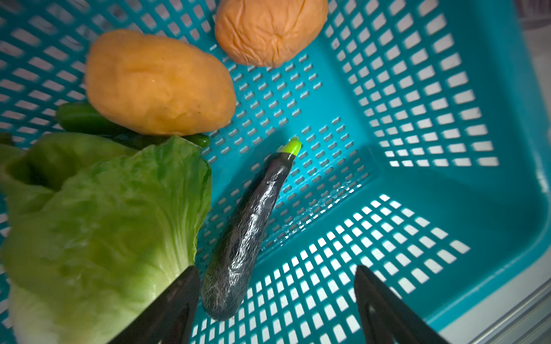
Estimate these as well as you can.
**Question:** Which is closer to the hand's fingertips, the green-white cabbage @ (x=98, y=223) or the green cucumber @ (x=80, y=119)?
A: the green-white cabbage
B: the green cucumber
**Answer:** A

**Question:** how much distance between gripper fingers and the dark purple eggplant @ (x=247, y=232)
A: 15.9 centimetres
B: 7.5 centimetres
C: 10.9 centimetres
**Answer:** B

